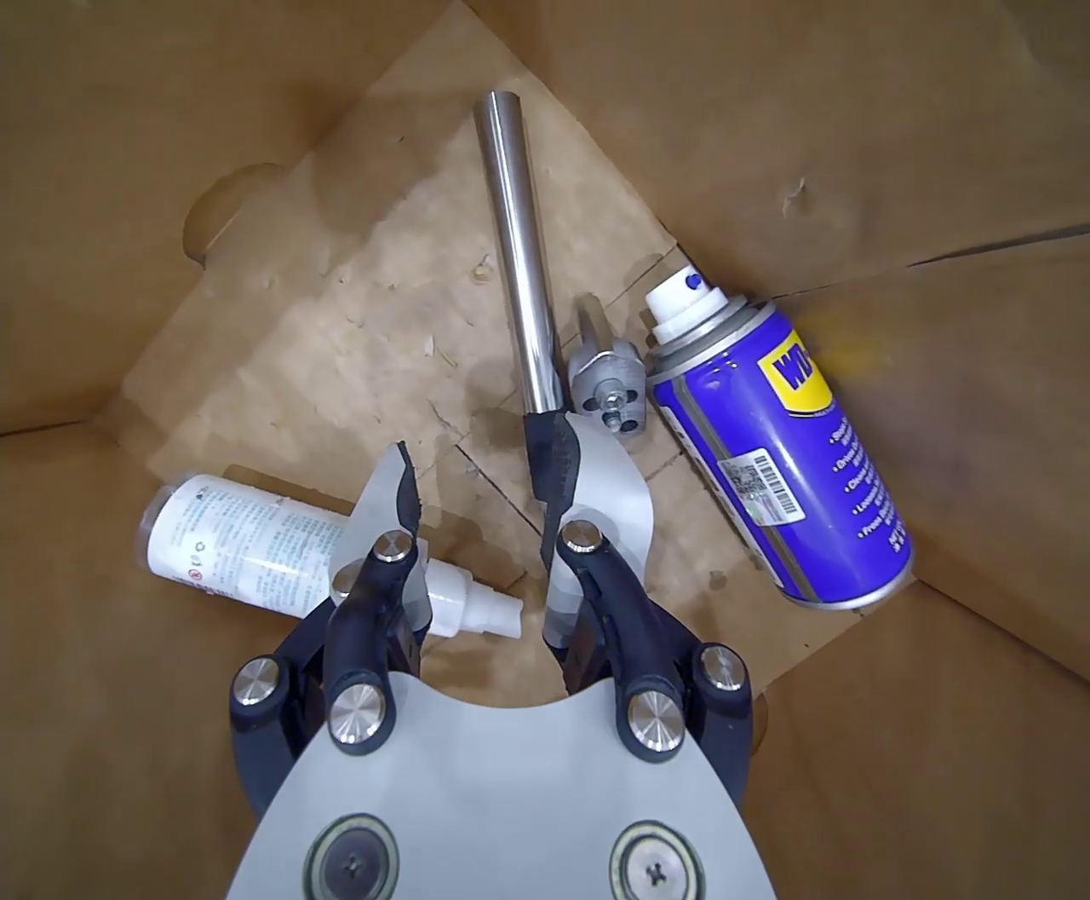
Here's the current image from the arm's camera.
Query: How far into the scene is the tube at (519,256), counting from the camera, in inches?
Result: 5.4 in.
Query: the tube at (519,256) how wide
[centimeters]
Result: Probably around 1.5 cm.
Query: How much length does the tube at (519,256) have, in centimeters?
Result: It's about 10.5 cm long.
